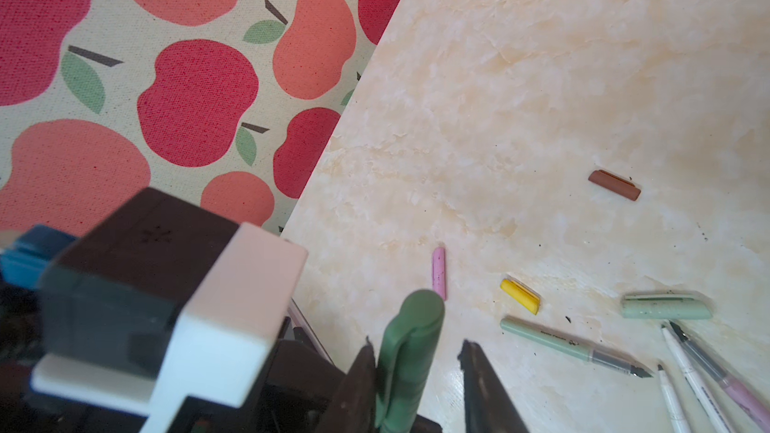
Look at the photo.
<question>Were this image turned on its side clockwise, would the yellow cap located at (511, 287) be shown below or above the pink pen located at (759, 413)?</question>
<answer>above</answer>
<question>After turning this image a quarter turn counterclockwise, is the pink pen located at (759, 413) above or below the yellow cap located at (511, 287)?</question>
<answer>above</answer>
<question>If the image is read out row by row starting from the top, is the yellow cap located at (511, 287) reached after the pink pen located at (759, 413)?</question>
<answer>no</answer>
